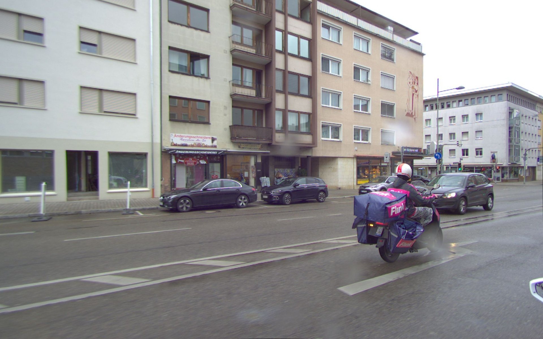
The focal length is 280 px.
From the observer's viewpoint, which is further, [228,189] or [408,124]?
[408,124]

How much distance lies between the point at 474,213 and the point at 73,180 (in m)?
20.2

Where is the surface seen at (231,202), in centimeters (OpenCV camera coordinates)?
(-219, 158, 1455)

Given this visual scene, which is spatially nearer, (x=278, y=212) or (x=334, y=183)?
(x=278, y=212)

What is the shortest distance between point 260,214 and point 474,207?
9778 mm

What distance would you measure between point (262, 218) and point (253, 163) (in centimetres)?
1137

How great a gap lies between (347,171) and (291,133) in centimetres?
757

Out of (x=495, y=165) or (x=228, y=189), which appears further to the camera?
(x=495, y=165)

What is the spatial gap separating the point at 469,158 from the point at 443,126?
23.2 ft

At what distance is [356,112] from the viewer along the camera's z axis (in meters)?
26.5

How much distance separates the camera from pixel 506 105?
47.4 metres

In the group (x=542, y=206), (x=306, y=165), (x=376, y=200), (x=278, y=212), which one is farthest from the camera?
(x=306, y=165)

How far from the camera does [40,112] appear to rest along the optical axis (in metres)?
13.6

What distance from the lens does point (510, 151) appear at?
46744 mm

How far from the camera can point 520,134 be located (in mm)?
51141

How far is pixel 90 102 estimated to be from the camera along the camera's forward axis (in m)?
14.8

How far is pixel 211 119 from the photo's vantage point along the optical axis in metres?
18.5

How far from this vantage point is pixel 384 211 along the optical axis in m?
4.57

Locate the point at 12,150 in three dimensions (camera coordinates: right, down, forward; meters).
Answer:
(-12.41, -0.96, 13.21)

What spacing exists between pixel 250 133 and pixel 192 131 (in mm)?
3977

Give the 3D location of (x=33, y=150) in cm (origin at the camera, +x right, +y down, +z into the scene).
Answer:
(-1175, -99, 1365)

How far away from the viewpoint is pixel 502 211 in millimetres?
11462

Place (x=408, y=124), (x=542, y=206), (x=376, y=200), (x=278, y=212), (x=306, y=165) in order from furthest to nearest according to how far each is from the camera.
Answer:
(x=408, y=124) > (x=306, y=165) > (x=542, y=206) > (x=278, y=212) > (x=376, y=200)
